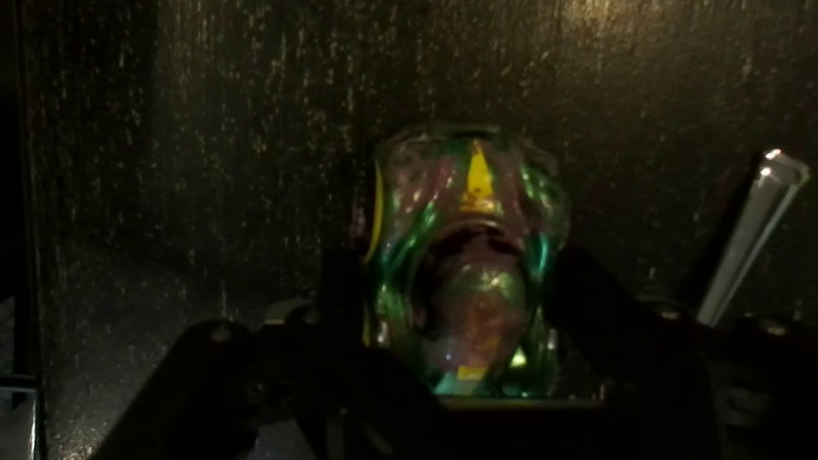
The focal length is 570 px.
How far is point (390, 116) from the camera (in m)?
0.173
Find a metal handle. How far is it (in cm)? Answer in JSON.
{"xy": [752, 238], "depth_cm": 18.8}
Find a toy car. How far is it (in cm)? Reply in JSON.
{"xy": [470, 184], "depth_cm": 15.2}
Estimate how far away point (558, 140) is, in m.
0.179
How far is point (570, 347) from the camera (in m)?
0.191
